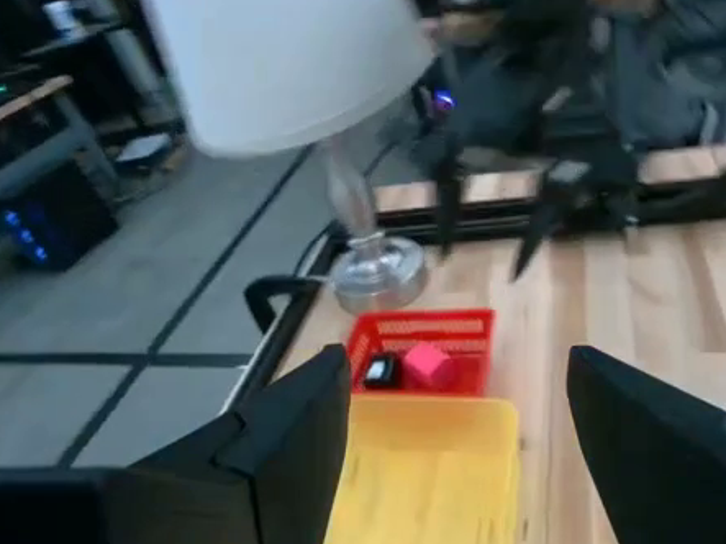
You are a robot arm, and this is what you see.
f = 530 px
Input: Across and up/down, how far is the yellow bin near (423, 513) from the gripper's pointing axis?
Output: left by 0.2 in, then down by 11.3 in
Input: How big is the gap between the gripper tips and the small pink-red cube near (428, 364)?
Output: roughly 17.0 in
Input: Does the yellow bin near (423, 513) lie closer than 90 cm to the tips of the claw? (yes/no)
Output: yes
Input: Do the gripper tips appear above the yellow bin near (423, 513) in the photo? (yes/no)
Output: yes
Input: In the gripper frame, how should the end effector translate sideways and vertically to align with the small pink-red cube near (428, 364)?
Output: right by 0.1 in, then down by 8.2 in
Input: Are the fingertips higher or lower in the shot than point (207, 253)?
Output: lower
